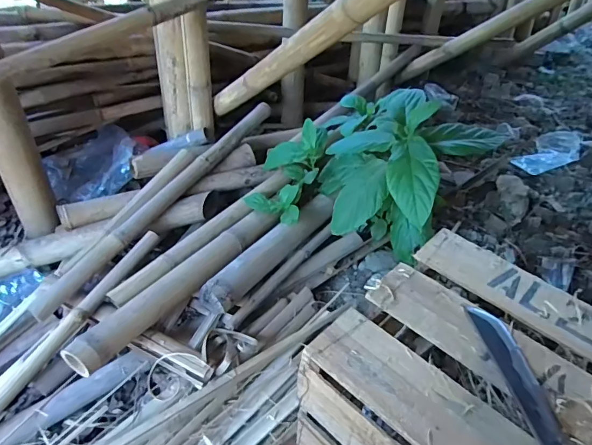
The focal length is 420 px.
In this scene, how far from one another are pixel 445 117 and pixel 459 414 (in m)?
1.504

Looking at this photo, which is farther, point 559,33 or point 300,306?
point 559,33

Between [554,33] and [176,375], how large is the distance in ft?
7.404

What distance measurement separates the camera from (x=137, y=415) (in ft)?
2.627

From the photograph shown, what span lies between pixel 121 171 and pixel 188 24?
18.90 inches

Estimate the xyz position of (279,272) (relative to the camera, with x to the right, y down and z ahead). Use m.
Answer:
(-0.040, 0.124, 1.031)

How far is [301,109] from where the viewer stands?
168.3cm

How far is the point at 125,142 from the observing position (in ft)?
4.350

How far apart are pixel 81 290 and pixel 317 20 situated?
0.777 metres

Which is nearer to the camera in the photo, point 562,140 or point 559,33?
point 562,140

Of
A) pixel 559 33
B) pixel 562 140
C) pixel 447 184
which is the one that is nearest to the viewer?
pixel 447 184

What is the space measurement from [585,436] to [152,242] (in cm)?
90.2

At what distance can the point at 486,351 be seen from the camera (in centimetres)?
50.6

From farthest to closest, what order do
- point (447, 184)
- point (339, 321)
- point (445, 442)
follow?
point (447, 184) → point (339, 321) → point (445, 442)

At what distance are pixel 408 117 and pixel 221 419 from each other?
79.6 centimetres

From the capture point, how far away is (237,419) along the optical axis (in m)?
0.792

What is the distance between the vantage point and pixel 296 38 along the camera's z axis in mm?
888

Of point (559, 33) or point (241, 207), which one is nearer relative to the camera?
point (241, 207)

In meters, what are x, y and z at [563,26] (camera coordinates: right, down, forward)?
(1.293, -0.947, 2.005)

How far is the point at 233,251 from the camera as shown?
102.9 cm

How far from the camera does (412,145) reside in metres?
0.970

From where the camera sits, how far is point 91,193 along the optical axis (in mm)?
1242

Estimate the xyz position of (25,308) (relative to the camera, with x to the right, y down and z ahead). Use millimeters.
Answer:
(-620, 196, 962)
